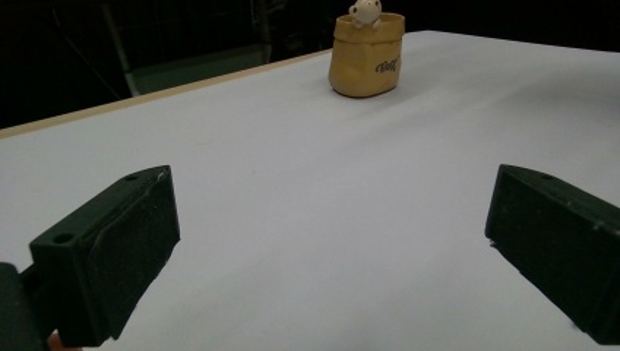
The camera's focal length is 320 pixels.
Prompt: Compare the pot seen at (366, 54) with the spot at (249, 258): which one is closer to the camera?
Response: the spot at (249, 258)

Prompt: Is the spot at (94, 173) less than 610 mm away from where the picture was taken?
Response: yes

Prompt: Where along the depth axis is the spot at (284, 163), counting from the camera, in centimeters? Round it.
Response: 26 cm

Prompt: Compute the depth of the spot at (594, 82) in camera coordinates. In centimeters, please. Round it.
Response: 38 cm

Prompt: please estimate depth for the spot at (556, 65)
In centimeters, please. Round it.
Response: 45 cm

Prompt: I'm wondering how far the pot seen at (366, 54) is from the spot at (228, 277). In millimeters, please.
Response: 270 mm

